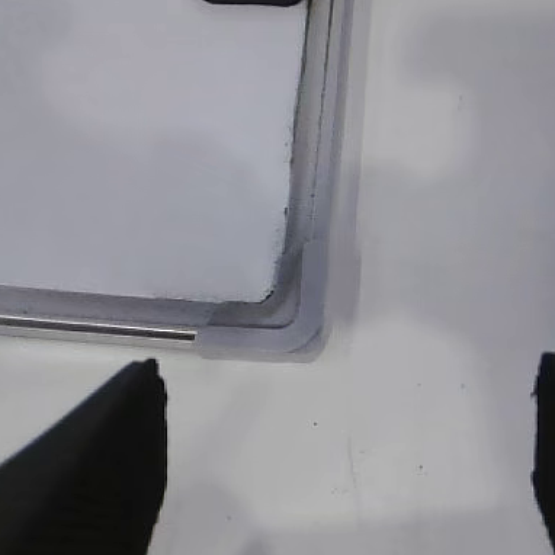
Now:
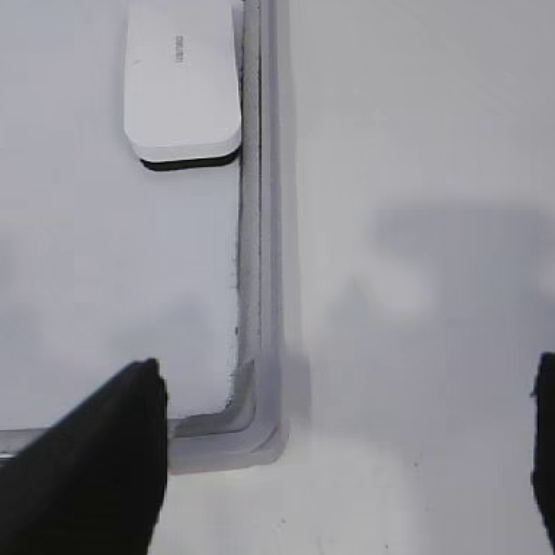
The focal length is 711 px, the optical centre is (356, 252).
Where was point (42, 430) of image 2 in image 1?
[69, 294]
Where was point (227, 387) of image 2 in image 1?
[270, 274]
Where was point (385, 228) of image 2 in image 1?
[466, 109]
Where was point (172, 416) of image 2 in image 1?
[207, 301]
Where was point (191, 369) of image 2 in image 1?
[232, 248]
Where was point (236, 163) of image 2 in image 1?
[303, 5]
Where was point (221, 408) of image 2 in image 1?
[261, 298]
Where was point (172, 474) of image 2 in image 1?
[203, 359]
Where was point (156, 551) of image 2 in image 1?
[180, 437]
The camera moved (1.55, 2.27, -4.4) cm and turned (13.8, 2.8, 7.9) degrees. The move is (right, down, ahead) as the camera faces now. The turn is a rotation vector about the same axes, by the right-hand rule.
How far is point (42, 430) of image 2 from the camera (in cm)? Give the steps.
In image 1: (69, 294)
Lens distortion: small
Corrected for the turn = (69, 294) rotated by (-13.8, -2.8, -7.9) degrees = (33, 520)
Parallax in y = 520 - 430 = 90 px
Pixels from centre = 520 - 252 = 268 px
Depth = (focal length · move down - pixels from centre · move ahead) / parallax = (711 · 2.27 - 268 · (-4.4)) / 90 = (1613.97 - (-1179.2)) / 90 = 2793.17 / 90 = 31.0 cm
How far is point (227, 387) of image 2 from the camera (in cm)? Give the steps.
In image 1: (270, 274)
Lens distortion: small
Corrected for the turn = (270, 274) rotated by (-13.8, -2.8, -7.9) degrees = (247, 465)
Parallax in y = 465 - 387 = 78 px
Pixels from centre = 465 - 252 = 213 px
Depth = (focal length · move down - pixels from centre · move ahead) / parallax = (711 · 2.27 - 213 · (-4.4)) / 78 = (1613.97 - (-937.2)) / 78 = 2551.17 / 78 = 32.7 cm
